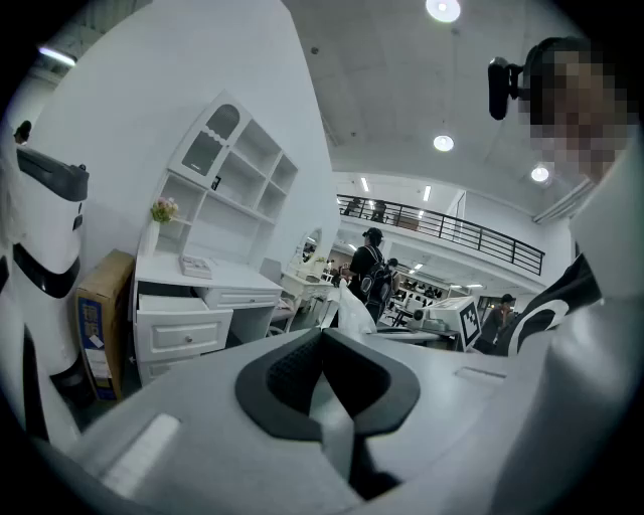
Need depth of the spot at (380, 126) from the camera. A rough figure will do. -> 3.5 m
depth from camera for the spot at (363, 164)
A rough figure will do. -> 4.7 m
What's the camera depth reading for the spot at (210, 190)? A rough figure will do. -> 0.8 m
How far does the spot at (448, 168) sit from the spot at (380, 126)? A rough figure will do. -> 2.5 m
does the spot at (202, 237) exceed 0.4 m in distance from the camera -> yep
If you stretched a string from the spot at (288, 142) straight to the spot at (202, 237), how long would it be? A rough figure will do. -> 1.4 m
